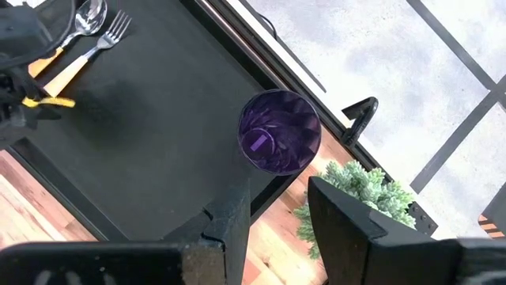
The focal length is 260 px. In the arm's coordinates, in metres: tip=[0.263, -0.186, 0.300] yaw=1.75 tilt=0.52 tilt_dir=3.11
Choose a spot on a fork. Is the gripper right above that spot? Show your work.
Fork: pixel (107, 39)
Where the gripper would land: (242, 181)
Offset right in the image: about -0.220 m
Offset up in the image: about 0.223 m
Image right, in the arm's axes = (cos(yaw), sin(yaw)) = (cos(1.75), sin(1.75)) = (-0.178, 0.984)
Image up, in the arm's axes = (-sin(yaw), cos(yaw)) = (-0.984, -0.178)
Move = offset right * image right + offset up * image up = -0.220 * (-0.178, 0.984) + 0.223 * (-0.984, -0.178) = (-0.180, -0.256) m
New position = tip + move = (0.263, -0.186) + (-0.180, -0.256) = (0.083, -0.442) m
Distance to move = sqrt((-0.180)^2 + (-0.256)^2) = 0.313 m
Lined up (within 0.02 m)? 0.313 >= 0.02, so no
